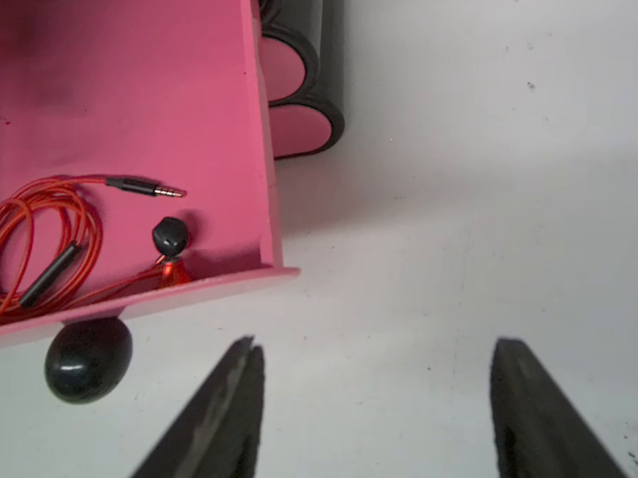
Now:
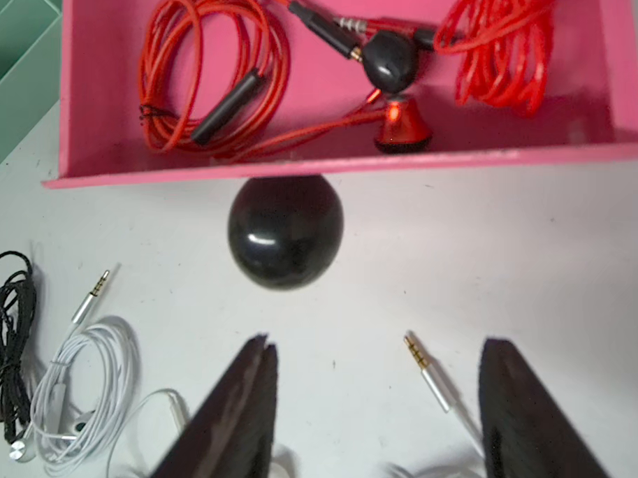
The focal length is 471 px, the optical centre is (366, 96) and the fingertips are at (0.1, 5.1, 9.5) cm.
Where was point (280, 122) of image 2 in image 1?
[90, 284]
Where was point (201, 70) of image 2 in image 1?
[31, 250]
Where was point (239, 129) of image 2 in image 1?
[59, 291]
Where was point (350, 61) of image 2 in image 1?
[146, 237]
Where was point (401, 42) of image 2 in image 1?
[178, 224]
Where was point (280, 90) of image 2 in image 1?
[93, 257]
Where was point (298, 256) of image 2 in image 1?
[96, 374]
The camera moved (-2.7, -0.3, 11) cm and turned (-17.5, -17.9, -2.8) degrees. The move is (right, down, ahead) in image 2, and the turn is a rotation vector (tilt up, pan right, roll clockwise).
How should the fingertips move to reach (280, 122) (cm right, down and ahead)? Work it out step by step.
Same point in image 1: (90, 284)
Lens distortion: small, but non-square pixels can throw off triangulation
Depth by eye ≈ 15.0 cm
Right of the camera = (x - centre x) · depth / focal length = (280 - 366) · 15.0 / 471 = -2.7 cm
Down from the camera = (y - centre y) · depth / focal length = (122 - 96) · 15.0 / 471 = 0.8 cm
From the fingertips = (right, down, depth) - fingertips = (-2.7, 0.8, 15.0) - (0.1, 5.1, 9.5) = (-2.8, -4.3, 5.5) cm
Between the fingers? no
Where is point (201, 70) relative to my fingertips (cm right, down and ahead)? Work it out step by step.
Same point in image 1: (31, 250)
Lens distortion: small, but non-square pixels can throw off triangulation
Depth by eye ≈ 16.5 cm
Right of the camera = (x - centre x) · depth / focal length = (201 - 366) · 16.5 / 471 = -5.8 cm
Down from the camera = (y - centre y) · depth / focal length = (70 - 96) · 16.5 / 471 = -0.9 cm
From the fingertips = (right, down, depth) - fingertips = (-5.8, -0.9, 16.5) - (0.1, 5.1, 9.5) = (-5.9, -6.0, 7.0) cm
Between the fingers? no
